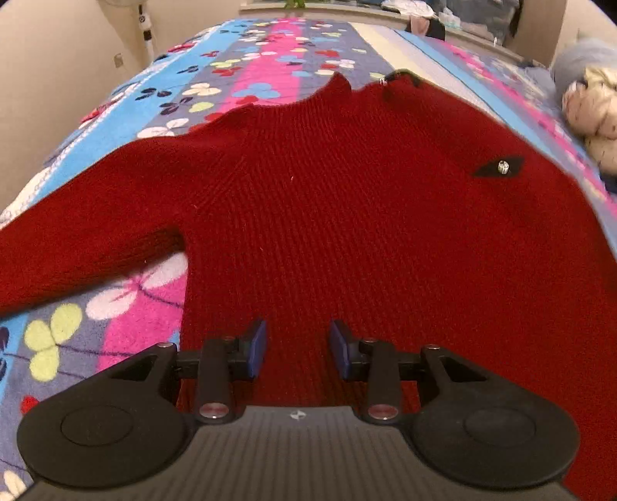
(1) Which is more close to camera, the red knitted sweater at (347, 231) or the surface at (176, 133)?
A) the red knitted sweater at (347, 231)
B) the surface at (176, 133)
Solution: A
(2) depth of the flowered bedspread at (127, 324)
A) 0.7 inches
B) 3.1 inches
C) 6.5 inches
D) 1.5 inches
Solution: C
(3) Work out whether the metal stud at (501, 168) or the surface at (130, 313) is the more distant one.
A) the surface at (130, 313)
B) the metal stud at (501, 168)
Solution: B
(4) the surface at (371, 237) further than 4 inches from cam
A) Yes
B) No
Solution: A
